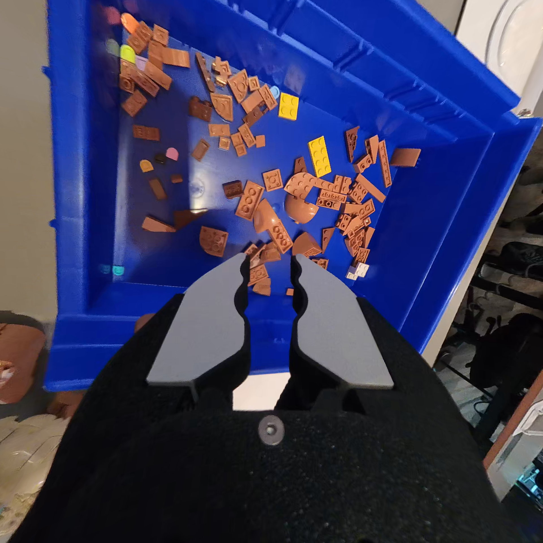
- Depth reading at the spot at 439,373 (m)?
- 2.224 metres
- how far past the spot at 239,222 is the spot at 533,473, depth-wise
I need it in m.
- 3.858 metres
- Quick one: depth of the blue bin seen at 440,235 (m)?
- 0.209 metres
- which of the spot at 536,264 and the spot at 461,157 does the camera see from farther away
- The spot at 536,264
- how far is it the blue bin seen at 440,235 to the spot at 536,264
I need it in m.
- 1.879 metres
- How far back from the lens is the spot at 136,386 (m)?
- 0.061 metres
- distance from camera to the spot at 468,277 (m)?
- 0.380 metres
